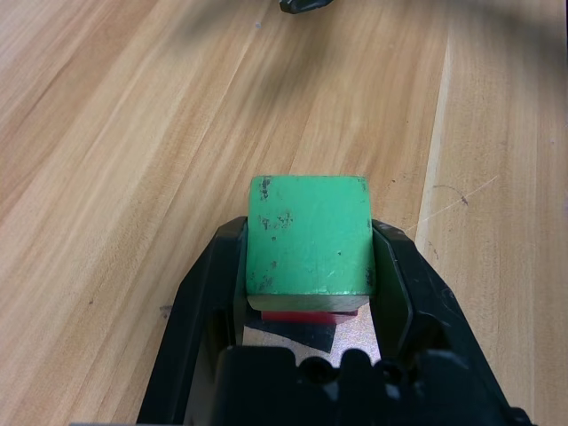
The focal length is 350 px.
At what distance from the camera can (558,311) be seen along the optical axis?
18.9 cm

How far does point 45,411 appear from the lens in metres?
0.155

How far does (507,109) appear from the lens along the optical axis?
24.6 centimetres

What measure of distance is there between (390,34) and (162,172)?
20.4 cm

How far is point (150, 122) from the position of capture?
22.3 cm

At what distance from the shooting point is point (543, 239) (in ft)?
0.675

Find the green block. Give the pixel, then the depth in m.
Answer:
(309, 232), 0.110 m

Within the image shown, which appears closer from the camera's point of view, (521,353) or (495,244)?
(521,353)

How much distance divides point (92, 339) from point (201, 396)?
12.9 cm

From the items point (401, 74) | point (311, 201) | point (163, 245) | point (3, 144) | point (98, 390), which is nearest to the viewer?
point (311, 201)

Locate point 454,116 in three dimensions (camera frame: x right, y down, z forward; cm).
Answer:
(11.8, -6.8, 24.0)

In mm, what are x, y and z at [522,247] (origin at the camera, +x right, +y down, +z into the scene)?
(139, 19, 203)

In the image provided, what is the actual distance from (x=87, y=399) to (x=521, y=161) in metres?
0.282

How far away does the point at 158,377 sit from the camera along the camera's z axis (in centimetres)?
6.4

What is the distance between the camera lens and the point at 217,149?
0.217 metres

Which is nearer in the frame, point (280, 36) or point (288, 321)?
point (288, 321)

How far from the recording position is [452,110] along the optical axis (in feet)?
0.794

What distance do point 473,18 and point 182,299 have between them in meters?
0.328
